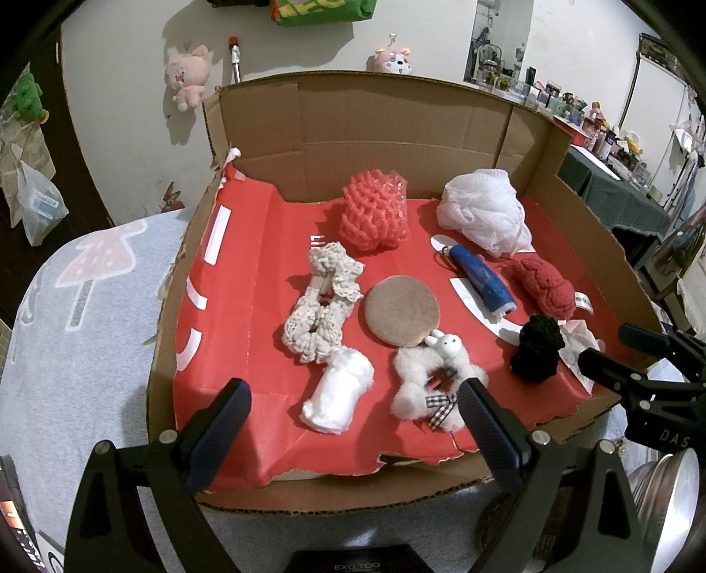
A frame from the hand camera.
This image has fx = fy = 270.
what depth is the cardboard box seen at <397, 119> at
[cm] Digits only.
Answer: 20.4
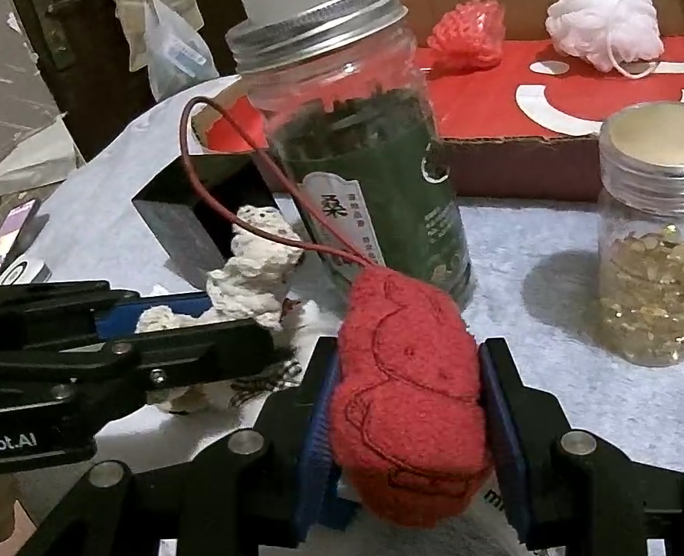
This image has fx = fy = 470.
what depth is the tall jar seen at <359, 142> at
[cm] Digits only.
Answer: 13.2
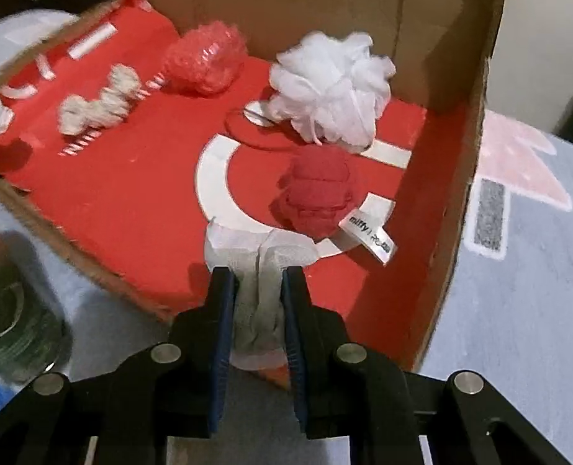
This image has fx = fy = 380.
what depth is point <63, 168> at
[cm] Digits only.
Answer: 25.7
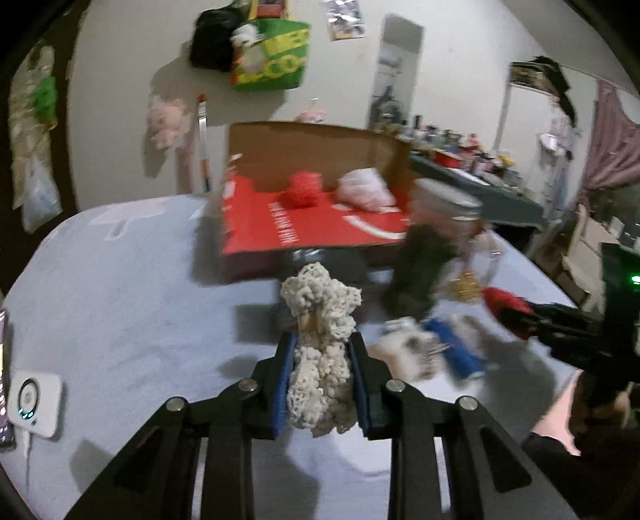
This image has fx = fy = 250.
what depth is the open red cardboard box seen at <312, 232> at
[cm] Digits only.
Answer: 32.8
